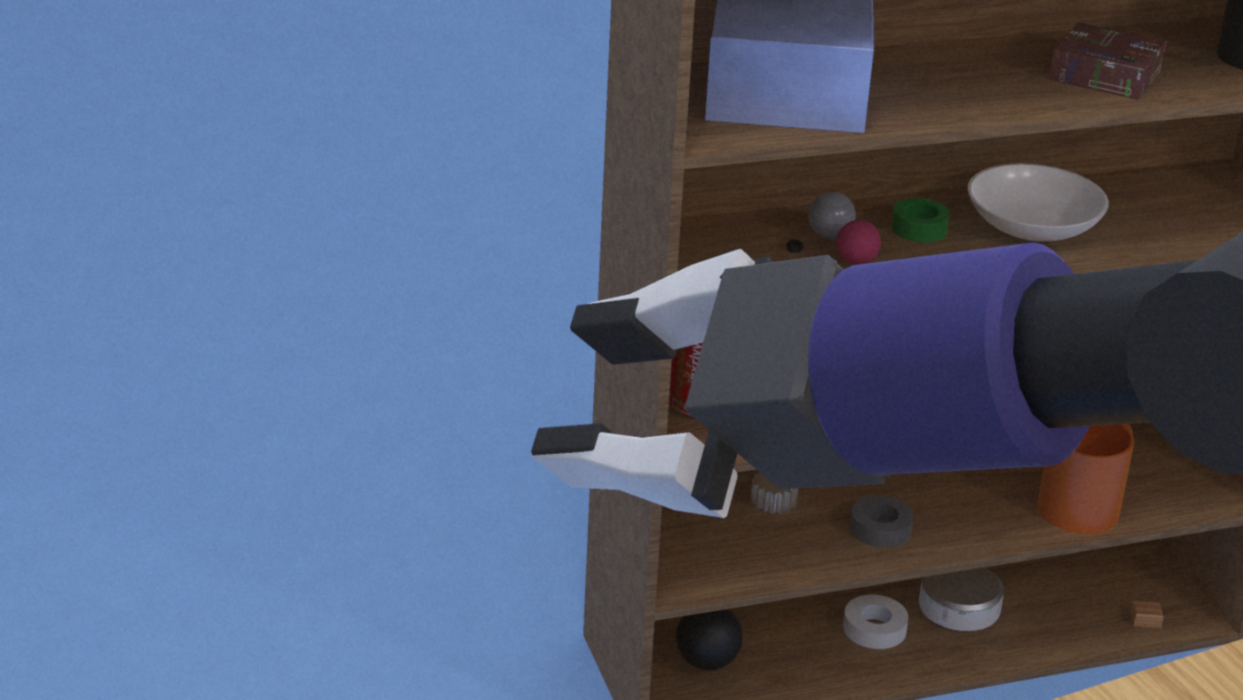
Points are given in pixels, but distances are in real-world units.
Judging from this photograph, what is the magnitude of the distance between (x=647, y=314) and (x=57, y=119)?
2626 mm

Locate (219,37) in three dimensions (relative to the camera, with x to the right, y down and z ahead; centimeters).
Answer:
(-64.4, -50.0, 348.3)

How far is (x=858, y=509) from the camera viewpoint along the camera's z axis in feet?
6.963

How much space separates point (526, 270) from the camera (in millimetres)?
2876

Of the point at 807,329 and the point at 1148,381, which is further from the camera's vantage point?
the point at 807,329

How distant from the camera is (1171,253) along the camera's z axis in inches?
78.19

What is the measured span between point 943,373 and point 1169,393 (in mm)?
67

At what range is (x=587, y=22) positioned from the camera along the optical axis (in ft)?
11.817

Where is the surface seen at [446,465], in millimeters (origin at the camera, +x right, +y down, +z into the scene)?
(-200, 131, 2480)

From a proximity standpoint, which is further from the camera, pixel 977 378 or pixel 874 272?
pixel 874 272

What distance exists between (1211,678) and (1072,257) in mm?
986

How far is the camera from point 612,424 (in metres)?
2.027

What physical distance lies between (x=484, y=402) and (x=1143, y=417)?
2010 mm

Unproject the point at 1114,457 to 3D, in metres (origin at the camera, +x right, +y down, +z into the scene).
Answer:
(0.475, 0.104, 2.093)

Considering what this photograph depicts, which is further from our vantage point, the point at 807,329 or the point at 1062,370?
the point at 807,329

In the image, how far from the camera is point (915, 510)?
215.8cm

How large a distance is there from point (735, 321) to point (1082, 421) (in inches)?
4.64

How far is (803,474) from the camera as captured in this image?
2.286 feet

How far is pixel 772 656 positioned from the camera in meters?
2.197

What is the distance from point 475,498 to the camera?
2.426 metres

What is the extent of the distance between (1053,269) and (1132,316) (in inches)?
1.91
